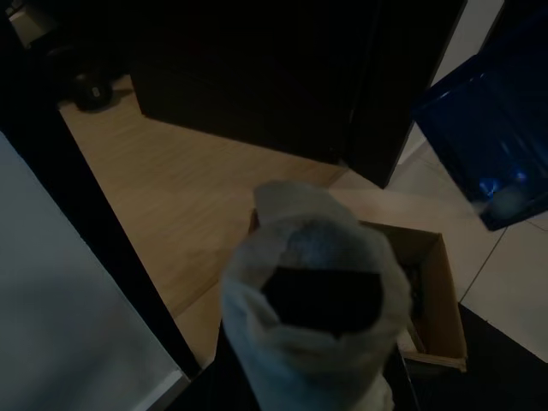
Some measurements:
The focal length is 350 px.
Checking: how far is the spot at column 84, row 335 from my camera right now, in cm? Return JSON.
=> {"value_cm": 33.2}
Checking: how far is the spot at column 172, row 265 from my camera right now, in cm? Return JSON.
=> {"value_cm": 86.6}
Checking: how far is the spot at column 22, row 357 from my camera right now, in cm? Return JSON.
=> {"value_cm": 28.6}
